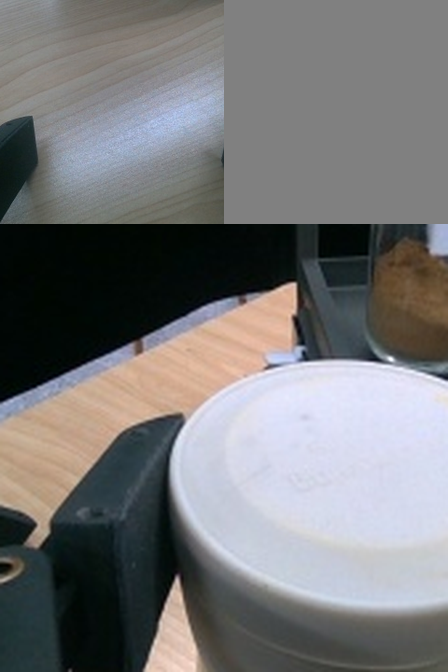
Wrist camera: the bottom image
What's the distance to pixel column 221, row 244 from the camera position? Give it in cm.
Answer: 142.5
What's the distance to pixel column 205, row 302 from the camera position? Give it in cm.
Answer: 148.7
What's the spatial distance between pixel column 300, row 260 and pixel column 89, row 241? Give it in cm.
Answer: 100.7
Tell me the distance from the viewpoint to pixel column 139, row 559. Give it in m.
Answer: 0.077
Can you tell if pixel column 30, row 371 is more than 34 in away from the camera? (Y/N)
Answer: Y
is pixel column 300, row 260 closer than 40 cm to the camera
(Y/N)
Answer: Y
